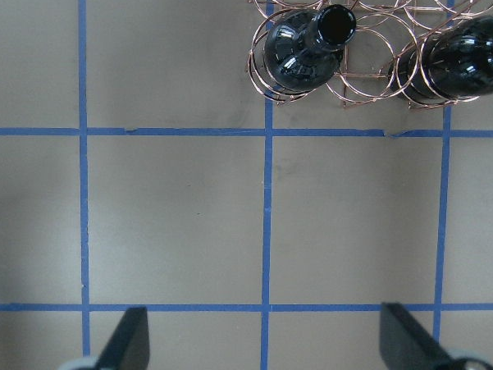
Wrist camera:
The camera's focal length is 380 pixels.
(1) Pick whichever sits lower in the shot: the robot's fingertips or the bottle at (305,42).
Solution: The robot's fingertips.
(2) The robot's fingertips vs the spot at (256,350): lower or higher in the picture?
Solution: Higher.
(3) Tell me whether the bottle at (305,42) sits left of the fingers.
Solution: No.
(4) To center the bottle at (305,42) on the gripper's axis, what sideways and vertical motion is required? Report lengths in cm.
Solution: 4.3 centimeters to the right, then 14.6 centimeters up.
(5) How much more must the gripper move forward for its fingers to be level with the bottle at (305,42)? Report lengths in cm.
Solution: 14.4 centimeters.
